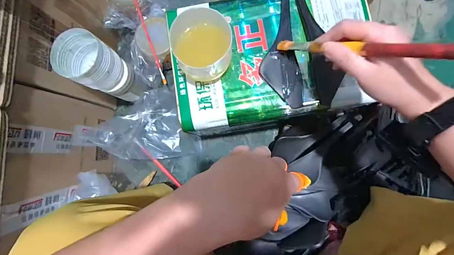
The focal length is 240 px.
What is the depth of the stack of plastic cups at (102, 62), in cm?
54.4
